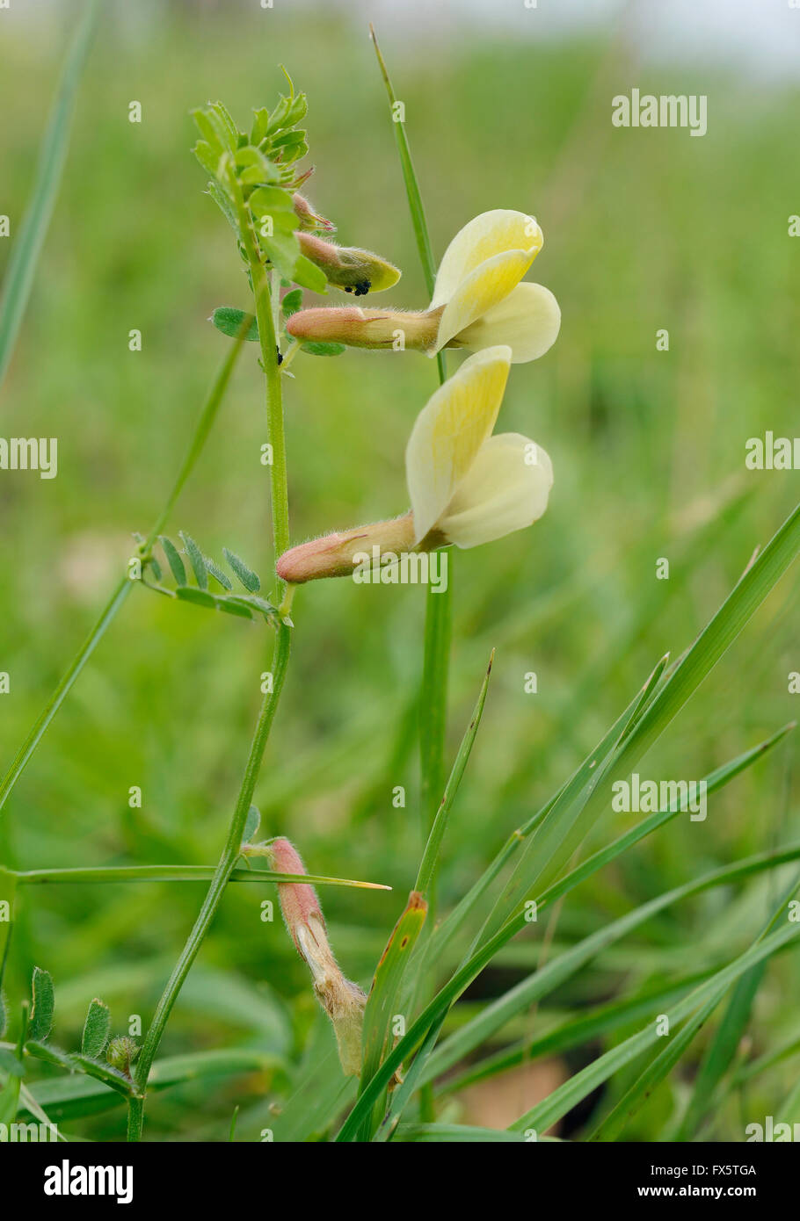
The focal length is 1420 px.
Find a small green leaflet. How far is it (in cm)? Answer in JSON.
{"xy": [41, 1005], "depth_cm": 13.3}
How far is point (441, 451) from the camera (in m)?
0.124
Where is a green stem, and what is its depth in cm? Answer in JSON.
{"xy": [282, 663], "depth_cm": 12.6}
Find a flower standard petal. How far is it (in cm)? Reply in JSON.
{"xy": [452, 432], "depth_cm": 12.3}
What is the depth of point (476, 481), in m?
0.129
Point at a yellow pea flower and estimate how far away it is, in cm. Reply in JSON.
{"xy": [446, 479], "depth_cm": 12.6}
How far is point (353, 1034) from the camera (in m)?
0.133
